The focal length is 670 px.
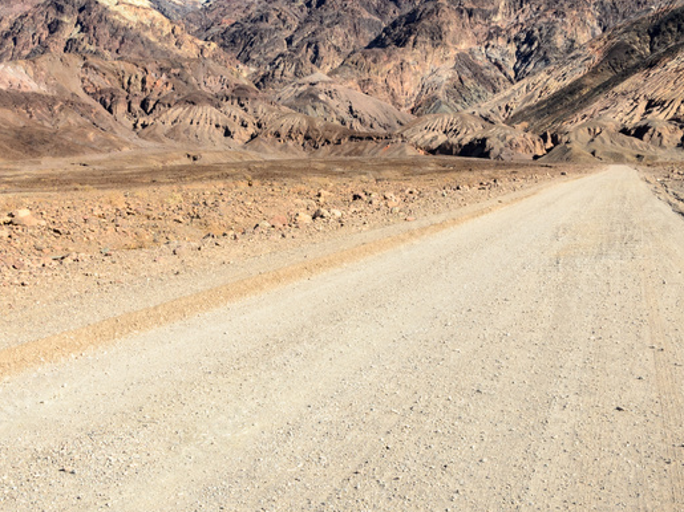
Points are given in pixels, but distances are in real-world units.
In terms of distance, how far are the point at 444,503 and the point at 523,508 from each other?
1.48 feet

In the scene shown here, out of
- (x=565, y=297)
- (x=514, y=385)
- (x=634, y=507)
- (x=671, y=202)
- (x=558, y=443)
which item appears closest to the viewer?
(x=634, y=507)

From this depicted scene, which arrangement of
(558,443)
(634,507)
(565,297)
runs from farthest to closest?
1. (565,297)
2. (558,443)
3. (634,507)

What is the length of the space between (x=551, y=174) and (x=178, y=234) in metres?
47.7

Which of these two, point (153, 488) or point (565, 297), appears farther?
point (565, 297)

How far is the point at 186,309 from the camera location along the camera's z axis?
8490 mm

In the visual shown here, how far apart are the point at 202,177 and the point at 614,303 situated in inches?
1681

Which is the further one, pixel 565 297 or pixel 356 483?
pixel 565 297

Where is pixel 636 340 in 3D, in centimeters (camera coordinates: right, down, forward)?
(310, 87, 729)

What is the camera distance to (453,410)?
5431mm

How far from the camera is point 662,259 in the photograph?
1242 centimetres

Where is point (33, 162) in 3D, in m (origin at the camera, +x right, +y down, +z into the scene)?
(-31.31, -9.56, 66.84)

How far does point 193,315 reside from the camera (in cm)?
830

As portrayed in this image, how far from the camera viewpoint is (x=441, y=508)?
4035mm

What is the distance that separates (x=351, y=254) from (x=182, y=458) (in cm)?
862

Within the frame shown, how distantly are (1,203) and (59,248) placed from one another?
32.2 ft

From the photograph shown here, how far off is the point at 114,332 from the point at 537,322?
4.83 meters

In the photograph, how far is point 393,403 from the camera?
219 inches

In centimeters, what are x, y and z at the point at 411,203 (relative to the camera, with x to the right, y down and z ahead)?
(249, -194, 2447)

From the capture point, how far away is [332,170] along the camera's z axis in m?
62.2

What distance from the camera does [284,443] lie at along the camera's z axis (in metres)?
4.82

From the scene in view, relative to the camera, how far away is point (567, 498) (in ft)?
13.7

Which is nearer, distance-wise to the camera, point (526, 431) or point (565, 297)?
point (526, 431)
